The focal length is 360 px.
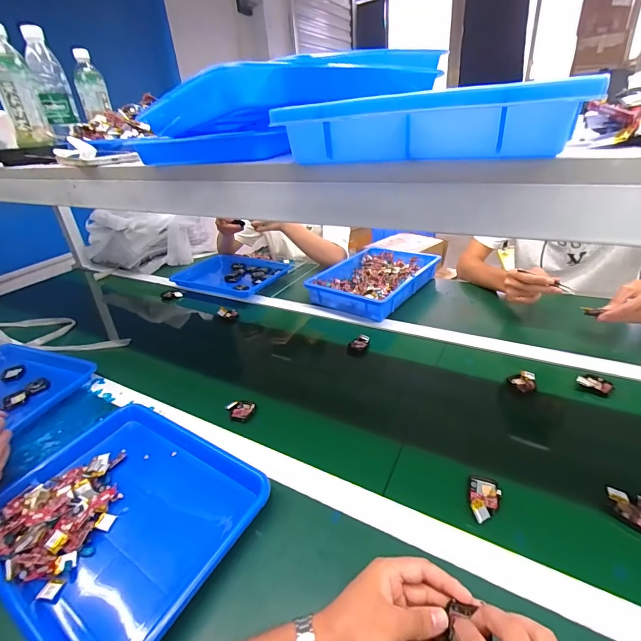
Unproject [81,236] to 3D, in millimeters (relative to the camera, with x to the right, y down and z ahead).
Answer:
(-857, -306, 1273)

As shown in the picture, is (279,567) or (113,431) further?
(113,431)

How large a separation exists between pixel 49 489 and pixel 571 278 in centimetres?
117.2

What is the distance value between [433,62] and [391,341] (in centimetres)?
54.1

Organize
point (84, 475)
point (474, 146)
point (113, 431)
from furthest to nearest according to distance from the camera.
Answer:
point (113, 431)
point (84, 475)
point (474, 146)

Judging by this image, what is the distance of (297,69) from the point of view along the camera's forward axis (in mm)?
307

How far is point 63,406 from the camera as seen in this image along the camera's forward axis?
689 millimetres

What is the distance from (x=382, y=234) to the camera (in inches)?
109.00

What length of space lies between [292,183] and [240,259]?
949 mm

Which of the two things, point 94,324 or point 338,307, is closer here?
point 338,307

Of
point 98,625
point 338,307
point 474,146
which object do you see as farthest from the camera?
point 338,307

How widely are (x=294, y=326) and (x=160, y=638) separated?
35.77 inches

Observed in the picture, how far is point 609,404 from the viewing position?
60.7cm

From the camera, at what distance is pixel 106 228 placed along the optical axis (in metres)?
1.187

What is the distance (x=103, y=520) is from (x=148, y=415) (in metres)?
0.189

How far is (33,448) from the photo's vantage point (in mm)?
603

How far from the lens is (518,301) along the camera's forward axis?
2.584ft

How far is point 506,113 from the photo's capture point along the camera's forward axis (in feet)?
0.702

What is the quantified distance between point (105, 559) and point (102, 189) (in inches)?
17.90

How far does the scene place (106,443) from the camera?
584 millimetres

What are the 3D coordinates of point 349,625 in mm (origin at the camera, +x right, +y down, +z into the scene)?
(24, 255, 317)

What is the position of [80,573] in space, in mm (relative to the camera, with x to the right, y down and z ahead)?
(-274, 287, 429)

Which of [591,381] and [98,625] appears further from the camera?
[591,381]
